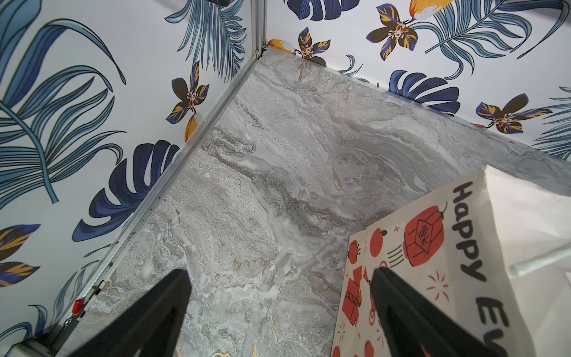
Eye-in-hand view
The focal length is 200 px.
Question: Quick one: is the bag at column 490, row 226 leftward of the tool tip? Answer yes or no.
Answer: No

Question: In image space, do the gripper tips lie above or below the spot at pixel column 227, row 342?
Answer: In the image, the gripper tips are above the spot at pixel column 227, row 342.

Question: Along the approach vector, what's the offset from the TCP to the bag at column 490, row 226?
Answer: 4.4 centimetres more.

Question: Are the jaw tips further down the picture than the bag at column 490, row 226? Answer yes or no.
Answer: Yes.

